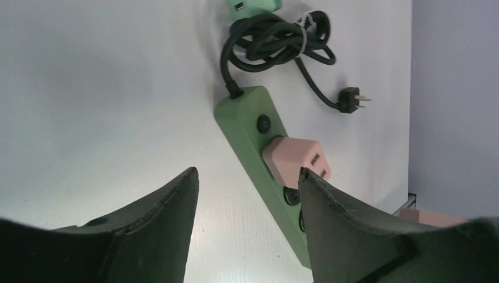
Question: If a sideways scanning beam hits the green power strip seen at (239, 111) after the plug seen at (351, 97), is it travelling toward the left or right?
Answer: left

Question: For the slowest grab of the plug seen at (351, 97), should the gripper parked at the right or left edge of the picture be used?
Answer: left

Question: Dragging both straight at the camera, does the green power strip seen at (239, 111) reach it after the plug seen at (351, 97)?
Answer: no

